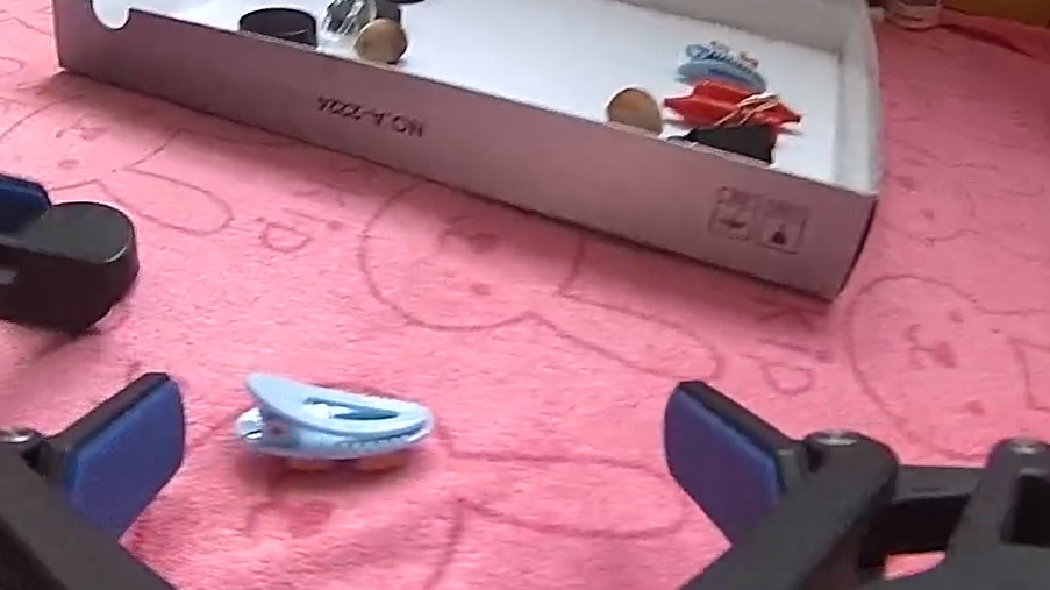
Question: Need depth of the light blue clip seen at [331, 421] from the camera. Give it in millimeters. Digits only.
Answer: 167

